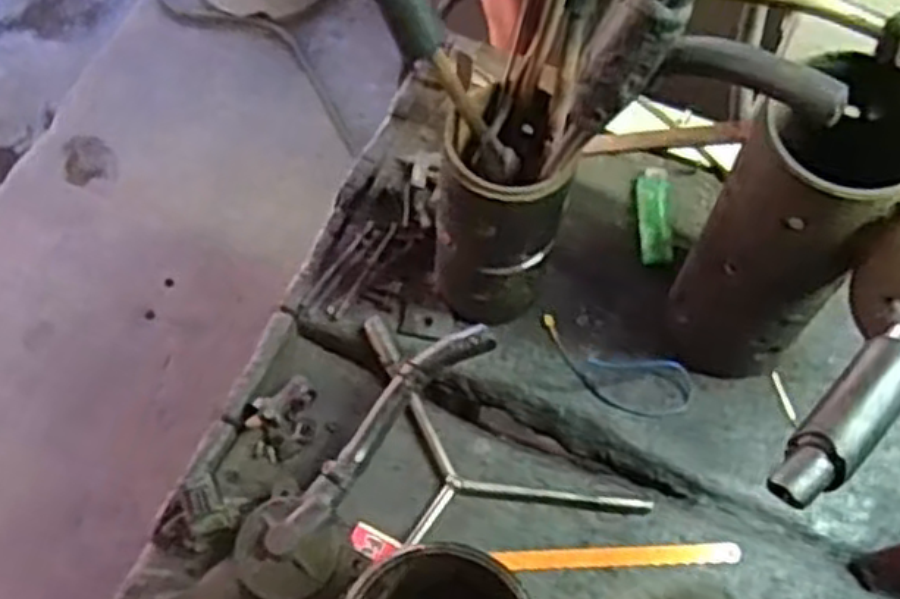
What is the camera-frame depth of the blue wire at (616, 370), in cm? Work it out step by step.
Edge pixels: (541, 325), (692, 385)
Physical size across the view ~ 11.3 cm
Size in the image = sqrt((692 - 541)**2 + (385 - 325)**2) = 162 px
Focal length ~ 970 px
Distance = focal length * physical size / size in the image = 970 * 11.3 / 162 = 67.7 cm
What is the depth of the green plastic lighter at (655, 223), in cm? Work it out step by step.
Edge pixels: (651, 167), (656, 266)
Physical size across the view ~ 7.4 cm
Size in the image = sqrt((656 - 651)**2 + (266 - 167)**2) = 99 px
Distance = focal length * physical size / size in the image = 970 * 7.4 / 99 = 72.5 cm
